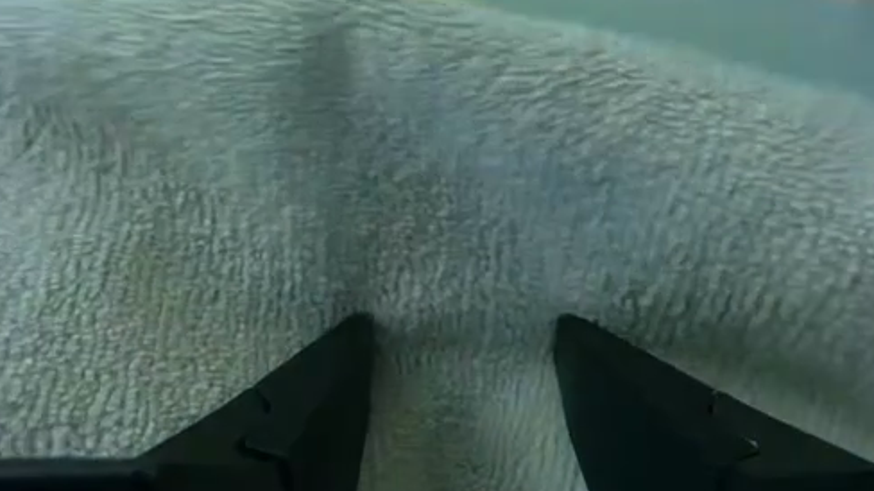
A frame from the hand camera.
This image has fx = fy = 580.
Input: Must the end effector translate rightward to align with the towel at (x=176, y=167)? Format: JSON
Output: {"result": false}
